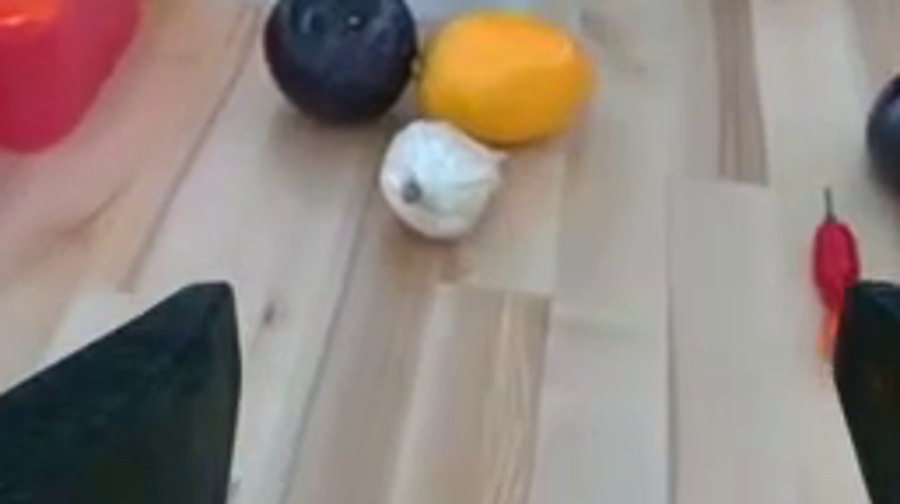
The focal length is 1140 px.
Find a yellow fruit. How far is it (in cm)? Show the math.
Pixel: (506, 85)
Endpoints: (433, 44), (580, 112)
Apparent span = sqrt((580 - 433)^2 + (112 - 44)^2) = 162 px
Physical span: about 6.9 cm
Depth = focal length * physical span / apparent span = 1140 * 6.9 / 162 = 48.6 cm
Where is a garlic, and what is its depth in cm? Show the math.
Pixel: (435, 180)
Endpoints: (386, 152), (484, 206)
Apparent span = sqrt((484 - 386)^2 + (206 - 152)^2) = 112 px
Physical span: about 4.3 cm
Depth = focal length * physical span / apparent span = 1140 * 4.3 / 112 = 43.8 cm
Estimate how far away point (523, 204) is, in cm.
47.0
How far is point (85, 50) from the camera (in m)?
0.494
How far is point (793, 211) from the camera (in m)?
0.471
